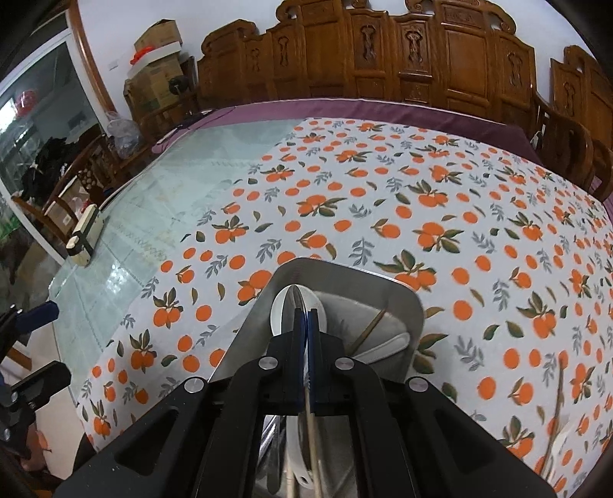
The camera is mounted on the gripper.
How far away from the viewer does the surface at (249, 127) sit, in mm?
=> It's about 594 mm away.
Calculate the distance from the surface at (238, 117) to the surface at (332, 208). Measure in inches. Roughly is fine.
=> About 44 in, straight-line.
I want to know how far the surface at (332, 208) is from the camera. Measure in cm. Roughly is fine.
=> Depth: 31 cm.
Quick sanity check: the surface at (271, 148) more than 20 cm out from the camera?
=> yep
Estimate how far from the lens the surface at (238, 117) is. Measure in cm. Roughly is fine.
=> Somewhere near 108 cm.
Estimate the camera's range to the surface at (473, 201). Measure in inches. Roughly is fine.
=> The camera is 10 in from the surface at (473, 201).
